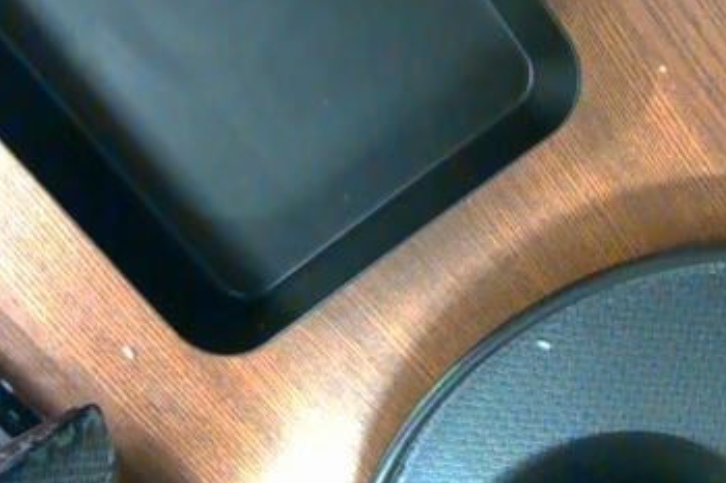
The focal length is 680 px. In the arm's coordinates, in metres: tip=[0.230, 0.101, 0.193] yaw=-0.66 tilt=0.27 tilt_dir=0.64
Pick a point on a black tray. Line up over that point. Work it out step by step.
Black tray: at (612, 396)
Where the gripper would land: (409, 186)
Offset right in the image ≈ 0.099 m
Offset up in the image ≈ -0.104 m
Image right, in the arm's axes = (cos(yaw), sin(yaw)) = (cos(-0.66), sin(-0.66)) = (0.790, -0.613)
Image up, in the arm's axes = (-sin(yaw), cos(yaw)) = (0.613, 0.790)
Move = offset right * image right + offset up * image up = 0.099 * (0.790, -0.613) + (-0.104) * (0.613, 0.790) = (0.014, -0.143) m
Goal = tip + move = (0.230, 0.101) + (0.014, -0.143) = (0.244, -0.042) m
Distance to move = sqrt(0.014^2 + (-0.143)^2) = 0.144 m
Lined up already (within 0.02 m)? 0.144 >= 0.02, so no
